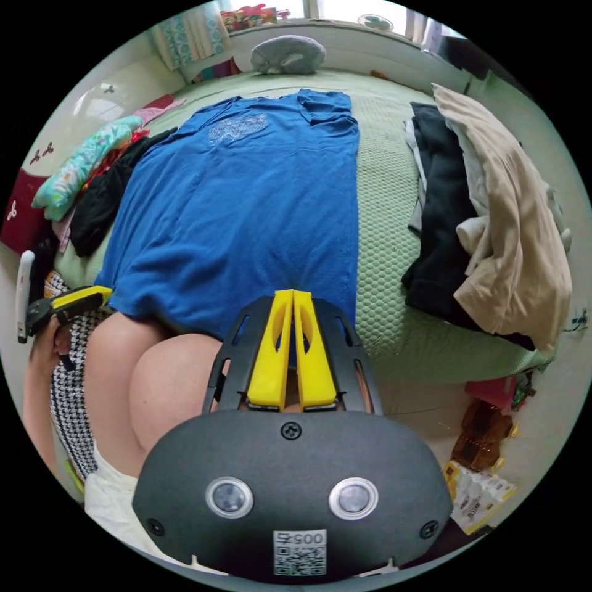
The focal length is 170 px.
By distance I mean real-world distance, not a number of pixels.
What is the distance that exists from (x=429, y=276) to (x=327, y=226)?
0.10m

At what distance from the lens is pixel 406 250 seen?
0.477 feet

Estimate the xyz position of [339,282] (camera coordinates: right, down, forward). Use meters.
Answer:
(0.036, -0.014, 0.145)

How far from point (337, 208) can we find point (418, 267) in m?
0.10

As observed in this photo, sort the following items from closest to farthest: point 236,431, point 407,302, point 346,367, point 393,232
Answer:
point 236,431, point 346,367, point 407,302, point 393,232

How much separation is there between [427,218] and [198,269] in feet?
0.72

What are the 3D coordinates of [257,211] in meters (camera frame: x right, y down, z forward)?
(-0.043, -0.094, 0.167)

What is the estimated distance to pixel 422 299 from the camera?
113 mm

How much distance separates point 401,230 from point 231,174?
220 mm

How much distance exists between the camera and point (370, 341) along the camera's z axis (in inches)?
5.83

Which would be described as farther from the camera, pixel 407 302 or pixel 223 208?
pixel 223 208

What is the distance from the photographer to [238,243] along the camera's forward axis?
16.1 centimetres

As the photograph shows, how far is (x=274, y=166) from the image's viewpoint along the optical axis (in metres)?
0.18

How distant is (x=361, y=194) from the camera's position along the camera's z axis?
163 millimetres

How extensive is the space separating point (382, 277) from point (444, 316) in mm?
65

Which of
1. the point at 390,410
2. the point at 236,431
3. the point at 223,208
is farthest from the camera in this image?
the point at 390,410

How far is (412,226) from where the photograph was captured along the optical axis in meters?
0.15

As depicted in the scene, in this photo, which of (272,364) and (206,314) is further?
(206,314)

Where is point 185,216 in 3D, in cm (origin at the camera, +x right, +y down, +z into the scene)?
(-14.1, -10.4, 17.5)

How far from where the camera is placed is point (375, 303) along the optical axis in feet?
0.47

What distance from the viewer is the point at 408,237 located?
148mm

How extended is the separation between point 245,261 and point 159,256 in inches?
4.94

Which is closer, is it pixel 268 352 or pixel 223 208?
pixel 268 352
